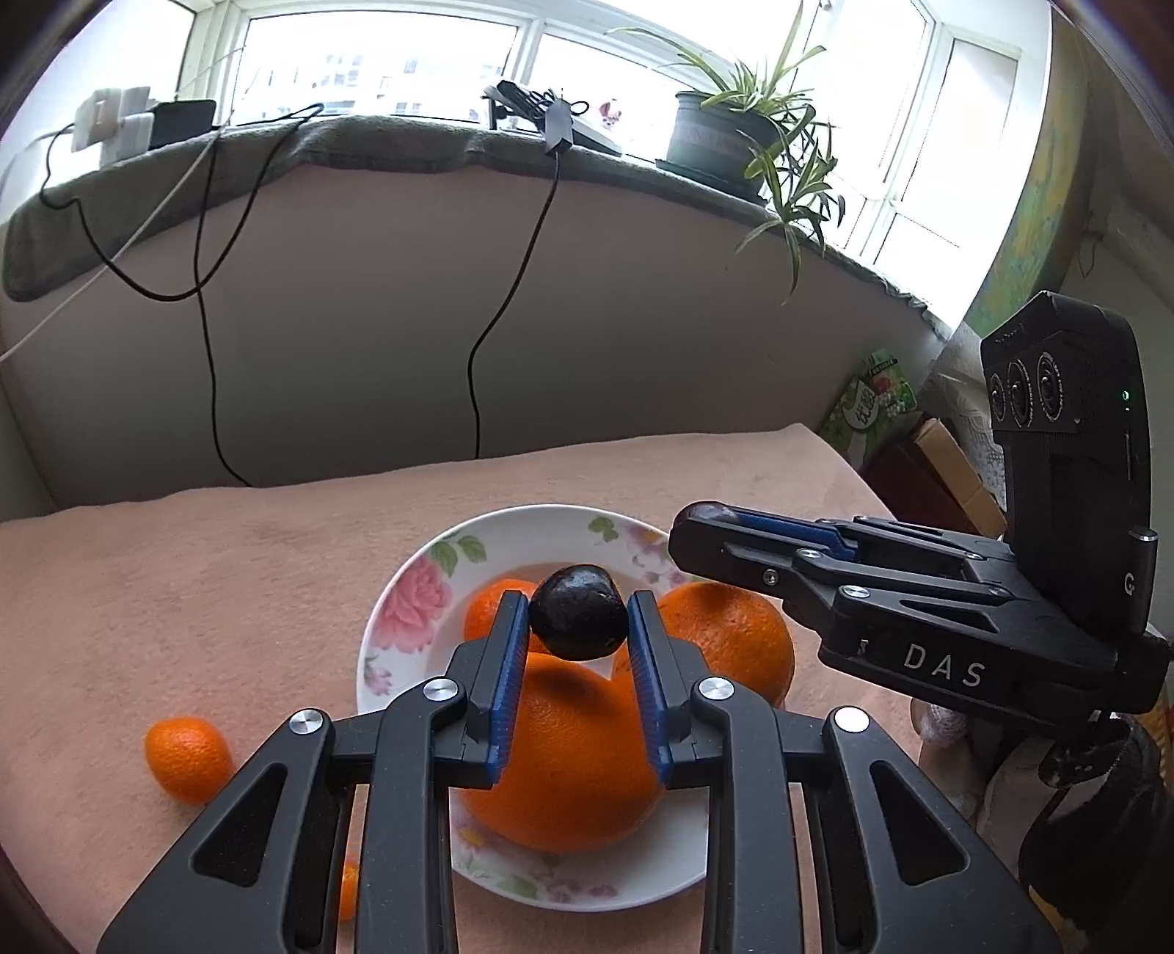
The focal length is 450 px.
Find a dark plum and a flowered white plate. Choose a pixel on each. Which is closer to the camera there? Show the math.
Dark plum: pixel (578, 613), depth ≈ 11.5 cm
Flowered white plate: pixel (412, 610), depth ≈ 16.8 cm
Compare the depths: 11.5 < 16.8
Closer: dark plum
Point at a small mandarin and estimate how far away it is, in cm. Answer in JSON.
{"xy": [480, 613], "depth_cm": 16.7}
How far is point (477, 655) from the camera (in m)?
0.092
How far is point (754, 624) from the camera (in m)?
0.144
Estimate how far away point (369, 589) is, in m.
0.195
